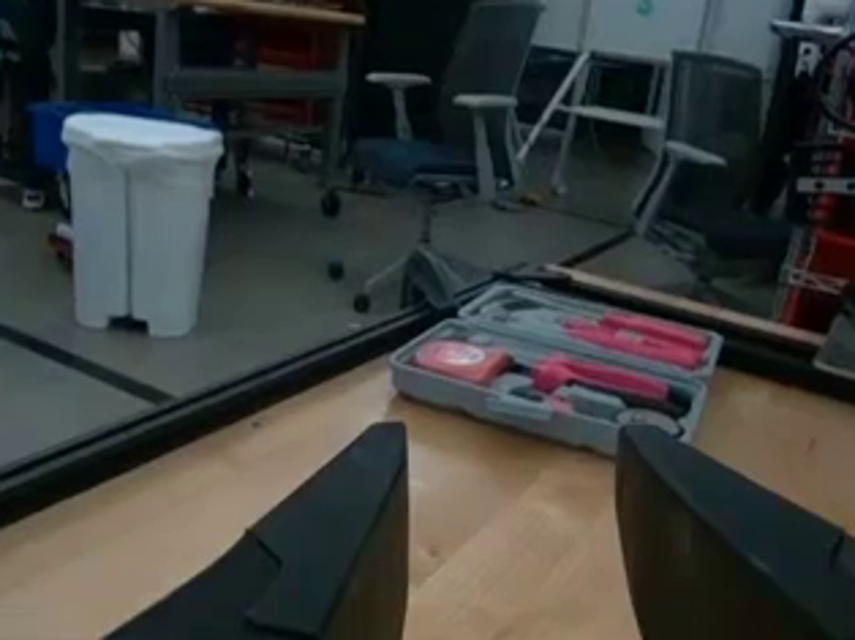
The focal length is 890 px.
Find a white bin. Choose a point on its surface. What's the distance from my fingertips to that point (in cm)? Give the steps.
Where the fingertips would meet: at (518, 467), depth ≈ 11.0 cm
White bin: at (142, 159), depth ≈ 249.4 cm
Forward = object depth - fingertip depth = 249.4 - 11.0 = 238.4 cm
Right of the fingertips ≈ -84.0 cm
Down from the fingertips ≈ -45.3 cm
Total distance = √(forward² + right² + down²) = √(238.4² + (-84.0)² + (-45.3)²) = 256.8 cm
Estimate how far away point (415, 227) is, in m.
4.429
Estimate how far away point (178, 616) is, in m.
0.062
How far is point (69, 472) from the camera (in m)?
0.434
